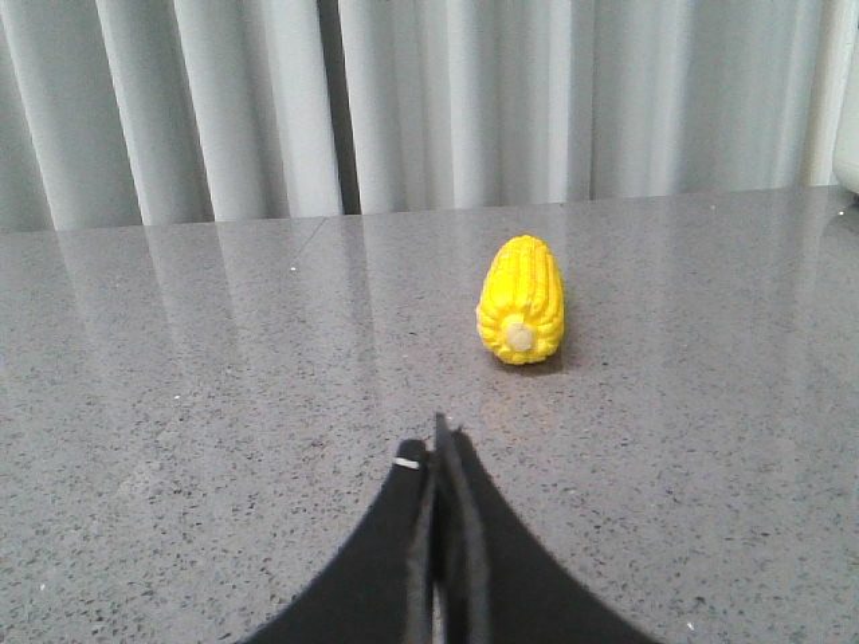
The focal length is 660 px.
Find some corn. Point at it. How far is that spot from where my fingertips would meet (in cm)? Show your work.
Where the fingertips would meet: at (442, 487), depth ≈ 11.7 cm
Corn: at (520, 309), depth ≈ 35.8 cm
Forward = object depth − fingertip depth = 35.8 − 11.7 = 24.1 cm
Right of the fingertips ≈ 4.8 cm
Down from the fingertips ≈ -3.0 cm
Distance = √(forward² + right² + down²) = √(24.1² + 4.8² + (-3.0)²) = 24.8 cm
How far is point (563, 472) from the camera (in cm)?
28.5
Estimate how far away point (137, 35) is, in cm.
72.9
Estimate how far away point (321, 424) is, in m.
0.34
